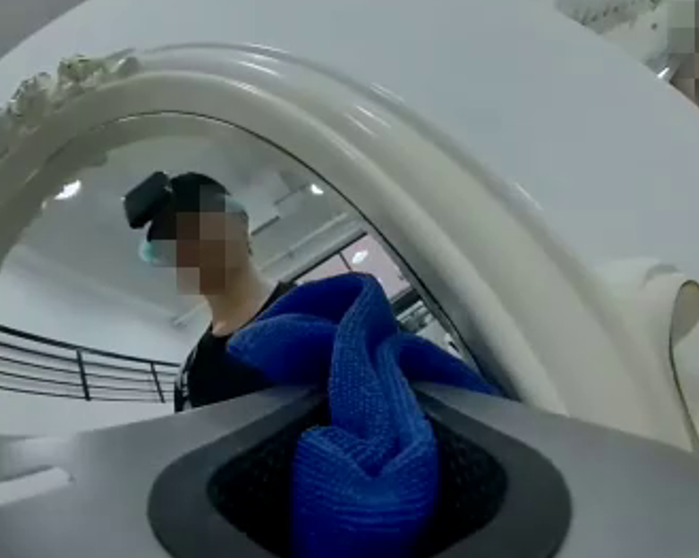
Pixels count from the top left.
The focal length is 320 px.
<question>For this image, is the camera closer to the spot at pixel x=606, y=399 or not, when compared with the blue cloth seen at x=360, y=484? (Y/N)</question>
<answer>N</answer>
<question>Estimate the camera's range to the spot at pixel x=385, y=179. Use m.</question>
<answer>~0.126 meters</answer>
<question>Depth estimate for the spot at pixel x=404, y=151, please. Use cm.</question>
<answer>~12.3 centimeters</answer>
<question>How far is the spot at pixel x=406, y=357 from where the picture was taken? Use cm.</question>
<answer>~10.6 centimeters</answer>
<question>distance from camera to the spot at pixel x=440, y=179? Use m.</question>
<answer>~0.118 meters</answer>
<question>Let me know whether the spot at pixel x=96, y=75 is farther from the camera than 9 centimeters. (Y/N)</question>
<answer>Y</answer>
